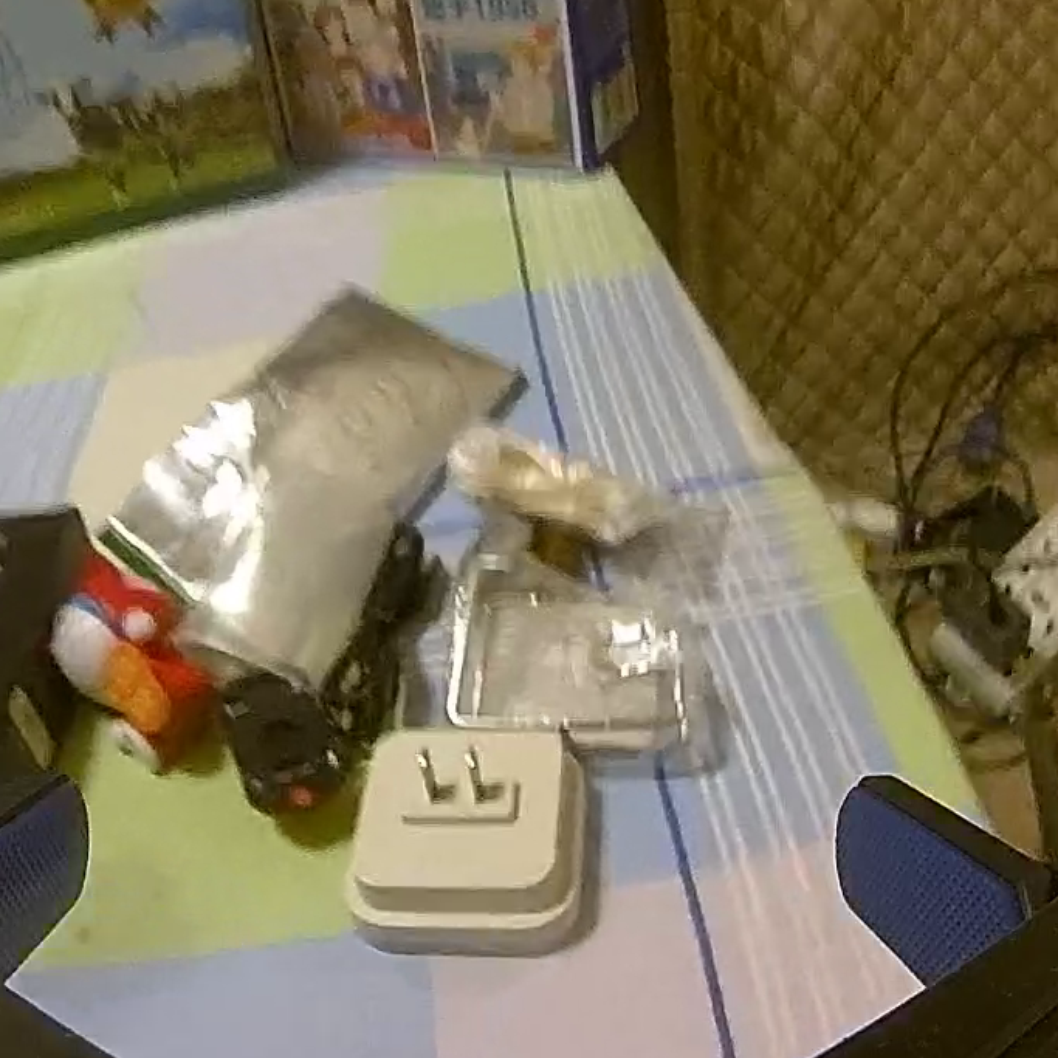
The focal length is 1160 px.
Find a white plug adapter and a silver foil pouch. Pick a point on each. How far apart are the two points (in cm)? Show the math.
White plug adapter: at (474, 840), depth ≈ 30.2 cm
Silver foil pouch: at (312, 476), depth ≈ 42.7 cm
Difference in the image plane ≈ 11.7 cm
Depth difference = 42.7 - 30.2 = 12.5 cm
Total distance = √(difference in the image plane² + depth difference²) = √(11.7² + 12.5²) = 17.1 cm
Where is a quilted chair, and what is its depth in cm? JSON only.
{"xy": [900, 89], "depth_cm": 75.5}
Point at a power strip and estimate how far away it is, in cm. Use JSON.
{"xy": [1040, 584], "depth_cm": 70.8}
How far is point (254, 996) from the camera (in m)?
0.301
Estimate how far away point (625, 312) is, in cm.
55.8
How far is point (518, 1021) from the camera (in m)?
0.286
